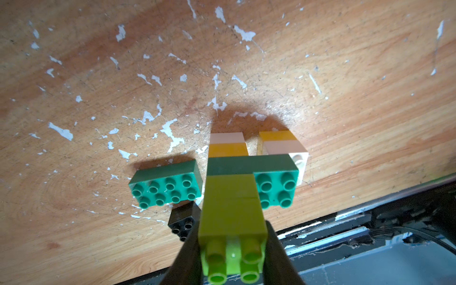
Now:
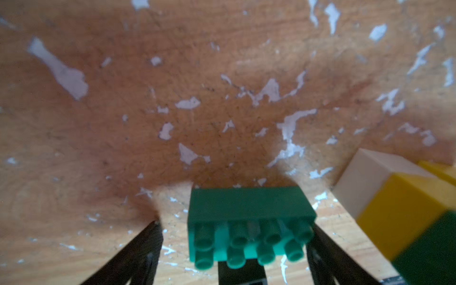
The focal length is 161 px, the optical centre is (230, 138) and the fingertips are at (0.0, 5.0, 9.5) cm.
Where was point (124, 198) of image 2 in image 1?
[106, 181]
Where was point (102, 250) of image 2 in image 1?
[107, 212]
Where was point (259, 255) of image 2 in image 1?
[171, 195]
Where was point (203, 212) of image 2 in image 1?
[136, 180]
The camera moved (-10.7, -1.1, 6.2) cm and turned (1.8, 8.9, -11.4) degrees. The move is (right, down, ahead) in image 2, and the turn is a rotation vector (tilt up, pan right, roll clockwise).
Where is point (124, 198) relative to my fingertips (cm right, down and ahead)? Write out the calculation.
Same point in image 1: (106, 181)
Lens distortion: small
Corrected for the turn = (106, 181) rotated by (-1.8, -8.9, 11.4) degrees = (51, 161)
Shift in x = 51 - 124 = -73 px
Pixels from centre = 51 - 230 = -179 px
Depth = (focal length × move right - pixels from centre × move ahead) / shift = (161 × (-10.7) - (-179) × 6.2) / (-73) = (-1722.7 - (-1109.8)) / (-73) = -612.9 / (-73) = 8.4 cm
Right of the camera ≈ -5.6 cm
Down from the camera ≈ 2.9 cm
From the fingertips = (right, down, depth) - fingertips = (-5.6, 2.9, 8.4) - (0.0, 5.0, 9.5) = (-5.6, -2.1, -1.1) cm
Between the fingers? no
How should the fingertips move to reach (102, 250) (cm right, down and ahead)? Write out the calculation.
Same point in image 1: (107, 212)
Lens distortion: small
Corrected for the turn = (107, 212) rotated by (-1.8, -8.9, 11.4) degrees = (44, 197)
Shift in x = 44 - 102 = -58 px
Pixels from centre = 44 - 230 = -186 px
Depth = (focal length × move right - pixels from centre × move ahead) / shift = (161 × (-10.7) - (-186) × 6.2) / (-58) = (-1722.7 - (-1153.2)) / (-58) = -569.5 / (-58) = 9.8 cm
Right of the camera ≈ -7.9 cm
Down from the camera ≈ 6.4 cm
From the fingertips = (right, down, depth) - fingertips = (-7.9, 6.4, 9.8) - (0.0, 5.0, 9.5) = (-7.9, 1.4, 0.3) cm
Between the fingers? no
